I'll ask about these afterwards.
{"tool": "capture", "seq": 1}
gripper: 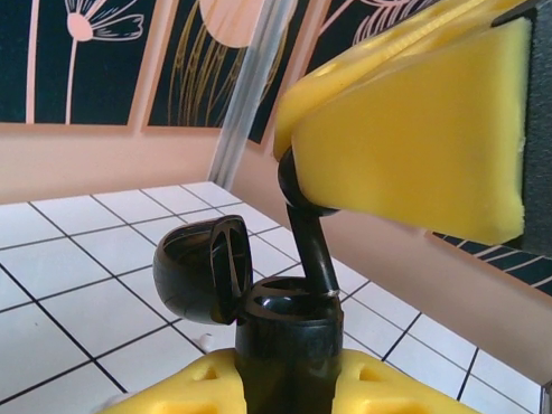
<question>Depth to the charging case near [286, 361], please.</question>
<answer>Approx. 76 mm</answer>
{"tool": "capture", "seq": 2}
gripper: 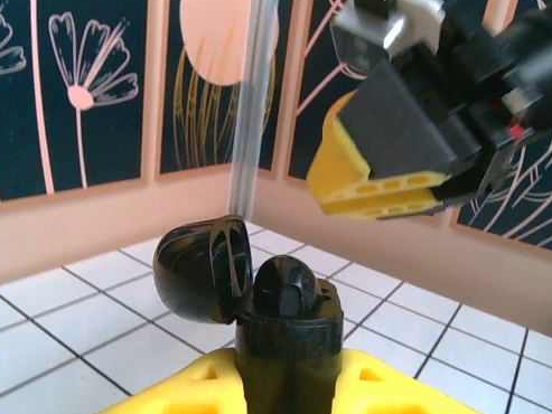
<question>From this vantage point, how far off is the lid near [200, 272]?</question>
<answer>Approx. 79 mm</answer>
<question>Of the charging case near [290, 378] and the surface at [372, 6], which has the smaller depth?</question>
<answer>The charging case near [290, 378]</answer>
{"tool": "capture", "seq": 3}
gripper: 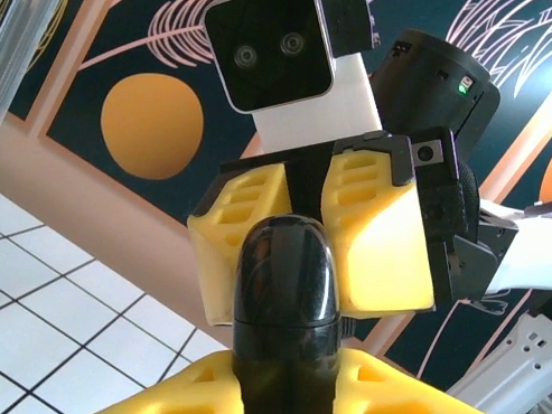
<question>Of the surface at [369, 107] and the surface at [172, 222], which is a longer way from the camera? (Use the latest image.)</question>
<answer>The surface at [172, 222]</answer>
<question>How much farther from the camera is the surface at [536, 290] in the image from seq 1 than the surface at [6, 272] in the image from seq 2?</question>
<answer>103 mm</answer>
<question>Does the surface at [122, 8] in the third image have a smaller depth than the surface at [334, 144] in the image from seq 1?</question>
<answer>No</answer>
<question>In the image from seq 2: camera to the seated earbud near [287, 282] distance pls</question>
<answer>Approx. 79 mm</answer>
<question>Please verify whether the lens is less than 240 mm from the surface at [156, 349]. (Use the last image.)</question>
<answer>No</answer>
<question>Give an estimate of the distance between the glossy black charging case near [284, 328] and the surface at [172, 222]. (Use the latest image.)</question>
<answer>Approx. 713 mm</answer>
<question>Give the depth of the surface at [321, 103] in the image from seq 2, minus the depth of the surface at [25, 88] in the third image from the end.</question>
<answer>313 mm</answer>
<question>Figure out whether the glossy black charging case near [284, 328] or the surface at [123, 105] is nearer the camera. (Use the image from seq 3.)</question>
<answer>The glossy black charging case near [284, 328]</answer>
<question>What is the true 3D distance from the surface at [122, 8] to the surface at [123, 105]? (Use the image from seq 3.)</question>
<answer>Approx. 153 mm</answer>
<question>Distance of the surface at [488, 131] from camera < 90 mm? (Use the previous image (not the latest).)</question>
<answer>No</answer>
